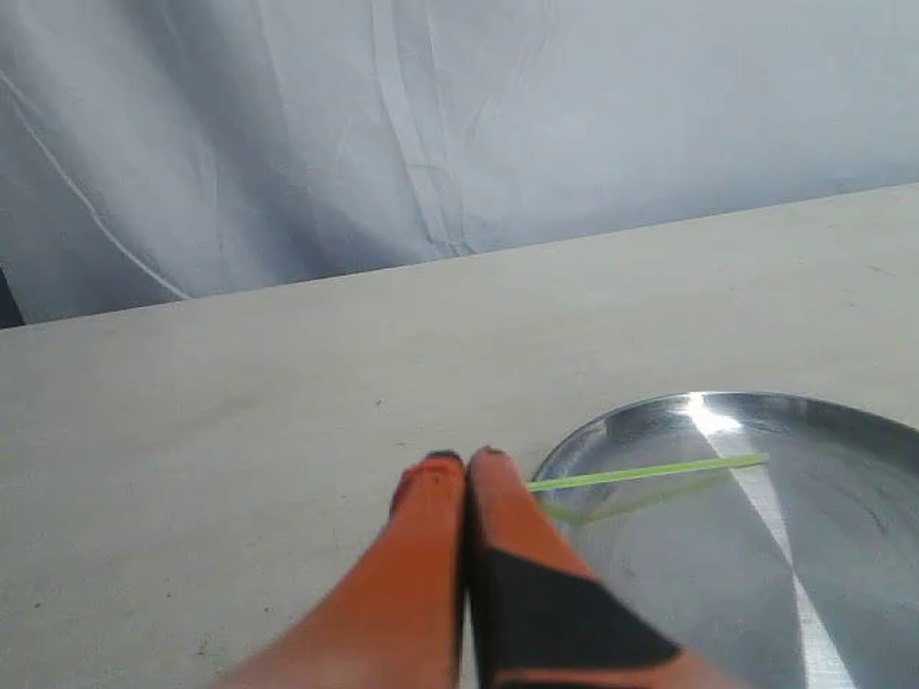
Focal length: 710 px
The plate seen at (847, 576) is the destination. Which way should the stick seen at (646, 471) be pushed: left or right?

Right.

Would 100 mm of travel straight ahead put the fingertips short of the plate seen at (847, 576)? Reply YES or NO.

YES.

